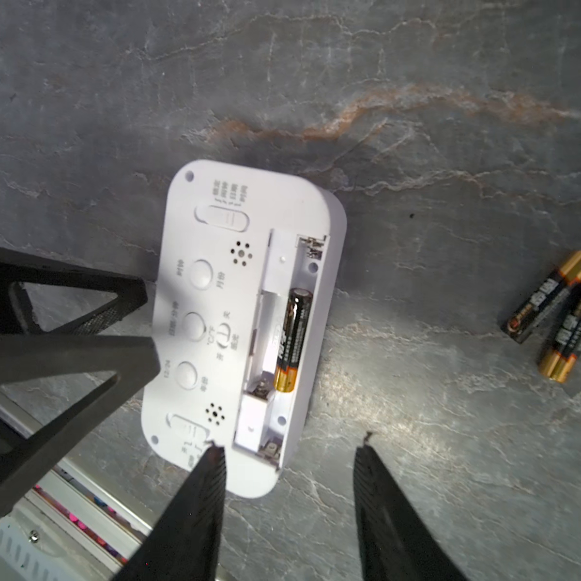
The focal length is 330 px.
Does the end effector need a leftward or rightward shift to align with the alarm at pixel (216, 301)? Answer in a sentence.
=> I'm going with left.
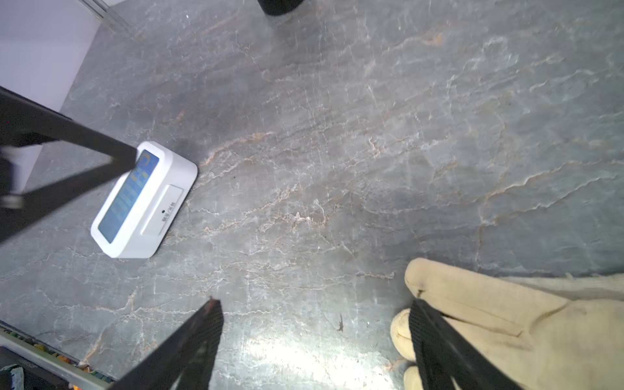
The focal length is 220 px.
Does the end effector need a leftward or rightward shift to align with the cream work glove at pixel (490, 320)? Answer in a sentence.
=> I'm going with right.
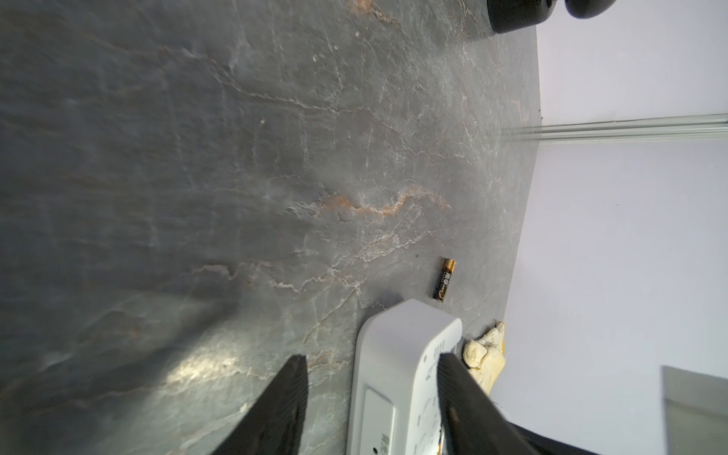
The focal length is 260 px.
Does the end effector need a leftward or rightward shift to align with the alarm at pixel (406, 355)? Answer in a sentence.
=> I'm going with right.
